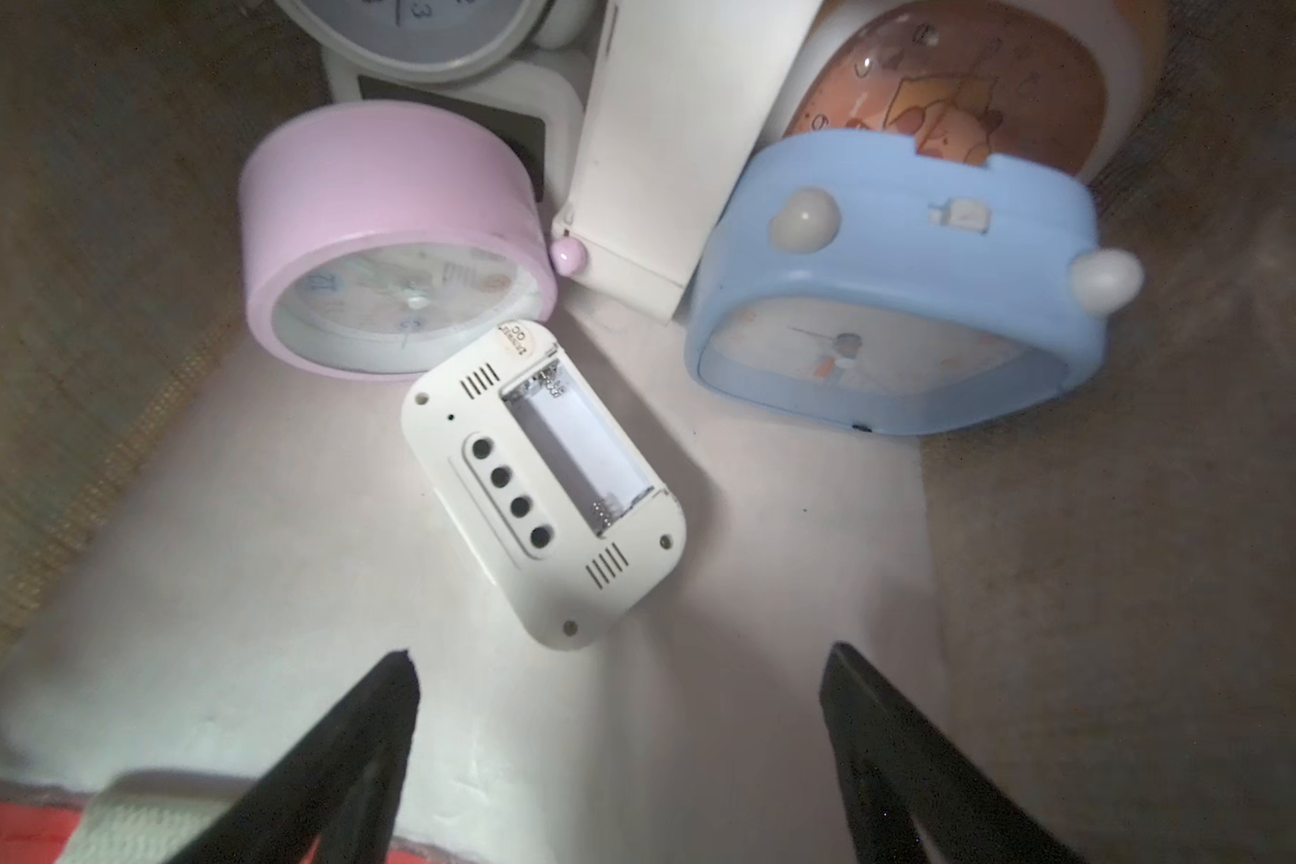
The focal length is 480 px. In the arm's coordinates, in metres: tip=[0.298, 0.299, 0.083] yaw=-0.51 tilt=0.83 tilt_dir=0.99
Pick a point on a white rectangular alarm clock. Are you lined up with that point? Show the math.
White rectangular alarm clock: pixel (541, 486)
Where the gripper would land if lowered vertically: (603, 671)
Error right in the picture ≈ -0.020 m
Error up in the picture ≈ 0.048 m
Picture right, in the arm's axes = (cos(yaw), sin(yaw)) = (cos(-0.51), sin(-0.51)) = (0.873, -0.488)
Picture up, in the arm's axes = (-sin(yaw), cos(yaw)) = (0.488, 0.873)
Move = error right × picture right + error up × picture up = -0.020 × (0.873, -0.488) + 0.048 × (0.488, 0.873) = (0.006, 0.052) m
New position = tip + move = (0.298, 0.299) + (0.006, 0.052) = (0.304, 0.351) m
Length of the move = √(0.006² + 0.052²) = 0.052 m
Lined up (within 0.02 m)? 0.052 ≥ 0.02, so no
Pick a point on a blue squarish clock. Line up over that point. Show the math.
Blue squarish clock: pixel (893, 299)
Where the gripper would land if lowered vertically: (603, 671)
Error right in the picture ≈ 0.053 m
Error up in the picture ≈ 0.073 m
Picture right, in the arm's axes = (cos(yaw), sin(yaw)) = (cos(-0.51), sin(-0.51)) = (0.873, -0.488)
Picture up, in the arm's axes = (-sin(yaw), cos(yaw)) = (0.488, 0.873)
Move = error right × picture right + error up × picture up = 0.053 × (0.873, -0.488) + 0.073 × (0.488, 0.873) = (0.082, 0.038) m
New position = tip + move = (0.298, 0.299) + (0.082, 0.038) = (0.380, 0.337) m
Length of the move = √(0.082² + 0.038²) = 0.090 m
Already lined up (within 0.02 m)? 0.090 ≥ 0.02, so no
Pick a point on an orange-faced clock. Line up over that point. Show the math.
Orange-faced clock: pixel (960, 82)
Where the gripper would land if lowered vertically: (603, 671)
Error right in the picture ≈ 0.079 m
Error up in the picture ≈ 0.129 m
Picture right, in the arm's axes = (cos(yaw), sin(yaw)) = (cos(-0.51), sin(-0.51)) = (0.873, -0.488)
Picture up, in the arm's axes = (-sin(yaw), cos(yaw)) = (0.488, 0.873)
Move = error right × picture right + error up × picture up = 0.079 × (0.873, -0.488) + 0.129 × (0.488, 0.873) = (0.132, 0.074) m
New position = tip + move = (0.298, 0.299) + (0.132, 0.074) = (0.430, 0.373) m
Length of the move = √(0.132² + 0.074²) = 0.151 m
Already lined up (within 0.02 m)? 0.151 ≥ 0.02, so no
